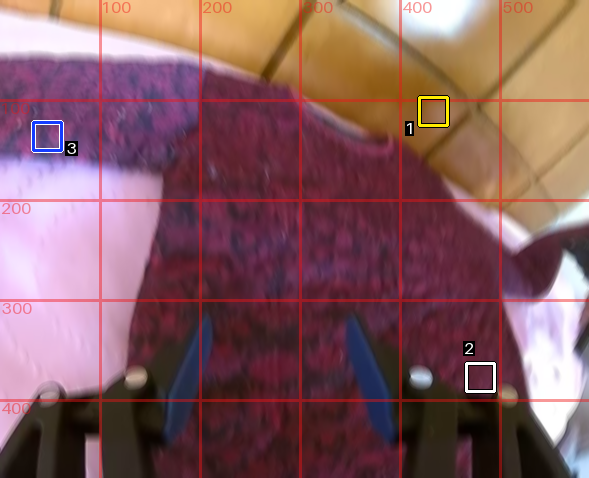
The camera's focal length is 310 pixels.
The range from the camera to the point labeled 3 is 0.147 metres.
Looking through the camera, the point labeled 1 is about 0.546 metres away.
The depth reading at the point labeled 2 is 0.216 metres.
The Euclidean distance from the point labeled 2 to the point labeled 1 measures 0.520 metres.
